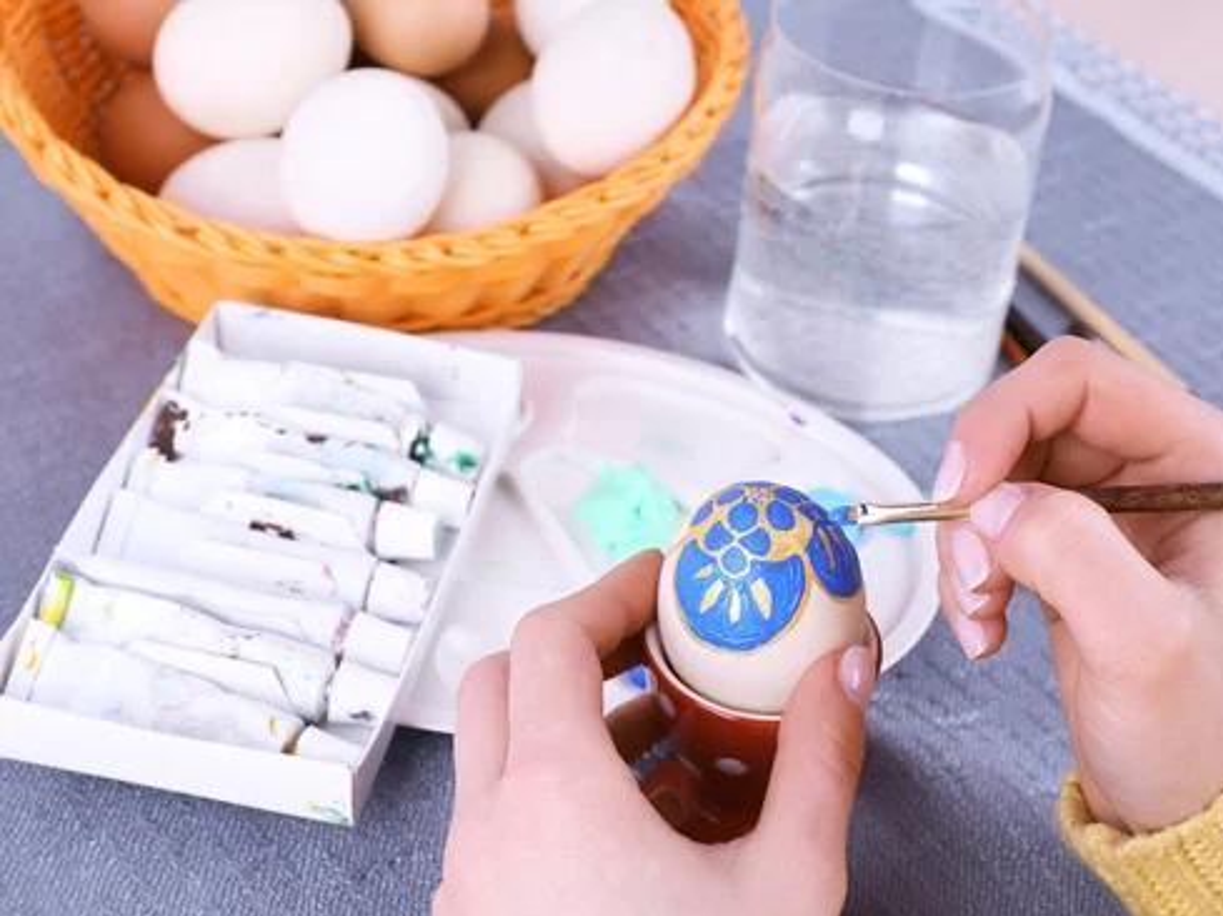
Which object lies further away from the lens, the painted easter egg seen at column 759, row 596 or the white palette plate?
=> the white palette plate
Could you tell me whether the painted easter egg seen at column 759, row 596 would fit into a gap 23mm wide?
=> no
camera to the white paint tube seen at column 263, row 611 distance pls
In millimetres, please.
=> approx. 526mm
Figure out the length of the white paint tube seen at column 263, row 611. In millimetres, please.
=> approx. 84mm
